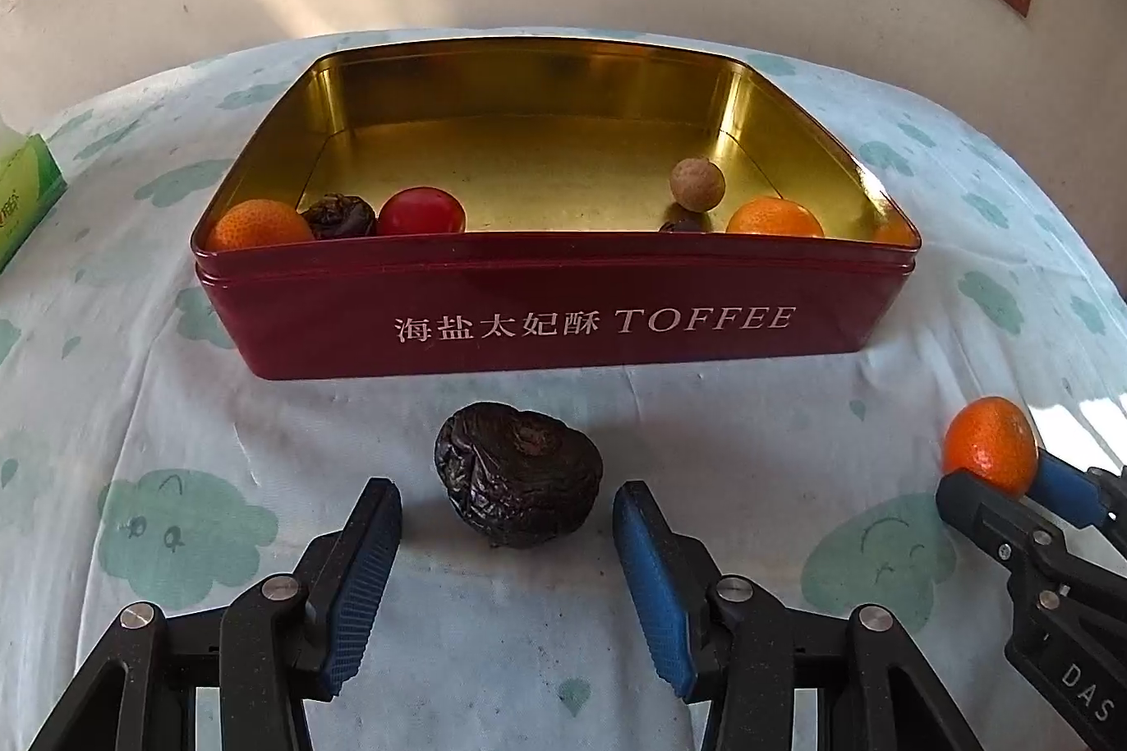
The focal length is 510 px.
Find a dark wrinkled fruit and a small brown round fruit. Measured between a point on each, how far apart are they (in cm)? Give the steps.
Dark wrinkled fruit: pixel (522, 475), depth: about 10.3 cm
Small brown round fruit: pixel (696, 181), depth: about 19.4 cm
Offset in the image plane: about 12.5 cm
Depth offset = 19.4 - 10.3 = 9.1 cm
Straight-line distance = sqrt(offset in the image plane^2 + depth offset^2) = sqrt(12.5^2 + 9.1^2) = 15.5 cm
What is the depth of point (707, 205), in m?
0.199
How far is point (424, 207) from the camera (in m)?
0.165
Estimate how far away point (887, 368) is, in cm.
15.4
